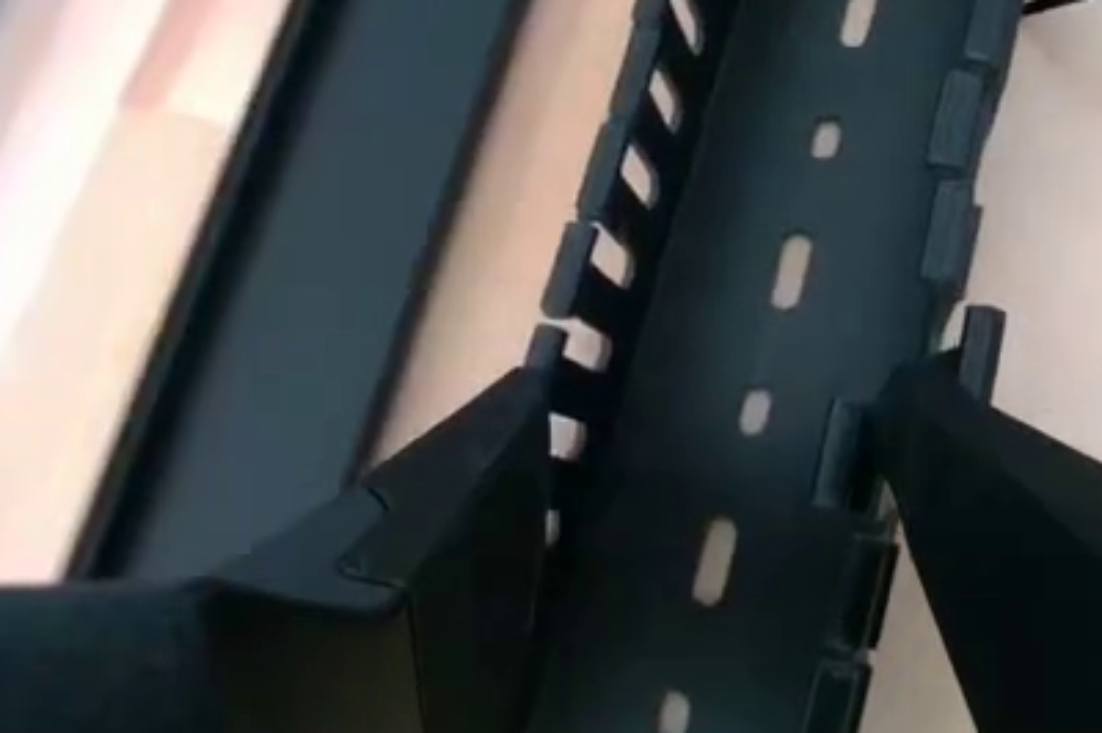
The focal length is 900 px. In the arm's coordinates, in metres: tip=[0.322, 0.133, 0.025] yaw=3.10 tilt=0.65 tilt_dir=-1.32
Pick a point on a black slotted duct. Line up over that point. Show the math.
Black slotted duct: pixel (814, 257)
Spot straight below the gripper: (745, 426)
Gap right in the image ≈ 0.010 m
Gap up in the image ≈ 0.022 m
Image right, in the arm's axes = (cos(yaw), sin(yaw)) = (cos(3.10), sin(3.10)) = (-0.999, 0.042)
Image up, in the arm's axes = (-sin(yaw), cos(yaw)) = (-0.042, -0.999)
Move = gap right * image right + gap up * image up = 0.010 * (-0.999, 0.042) + 0.022 * (-0.042, -0.999) = (-0.011, -0.022) m
New position = tip + move = (0.322, 0.133) + (-0.011, -0.022) = (0.311, 0.111) m
Length of the move = sqrt((-0.011)^2 + (-0.022)^2) = 0.025 m
Lined up already (within 0.02 m)? 0.025 >= 0.02, so no
